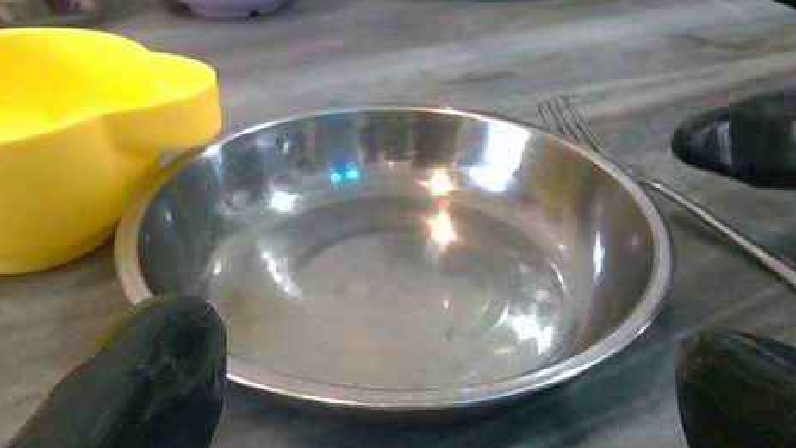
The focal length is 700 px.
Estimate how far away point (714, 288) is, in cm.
23.3
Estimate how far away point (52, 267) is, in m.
0.232
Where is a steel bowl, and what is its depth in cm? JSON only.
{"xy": [398, 255], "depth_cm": 24.0}
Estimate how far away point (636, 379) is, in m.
0.199
